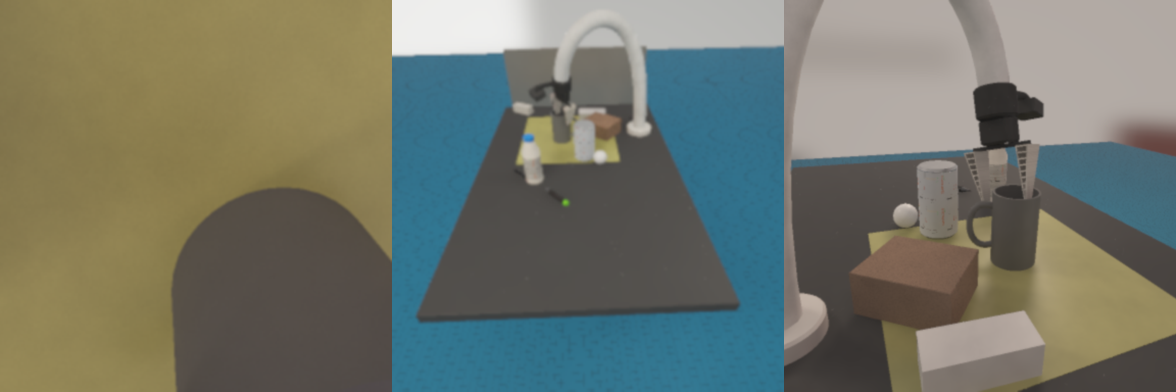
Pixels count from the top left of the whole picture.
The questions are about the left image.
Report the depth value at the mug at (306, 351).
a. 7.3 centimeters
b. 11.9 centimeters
b. 11.9 centimeters
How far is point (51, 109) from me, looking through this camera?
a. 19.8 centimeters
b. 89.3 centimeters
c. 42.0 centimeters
a. 19.8 centimeters
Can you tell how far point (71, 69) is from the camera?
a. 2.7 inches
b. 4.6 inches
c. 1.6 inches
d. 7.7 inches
d. 7.7 inches
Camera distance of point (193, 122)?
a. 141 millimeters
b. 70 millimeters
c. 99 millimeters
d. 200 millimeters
d. 200 millimeters
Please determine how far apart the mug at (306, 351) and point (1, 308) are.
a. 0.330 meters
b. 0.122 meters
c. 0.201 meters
b. 0.122 meters
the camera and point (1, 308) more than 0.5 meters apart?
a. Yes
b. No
b. No
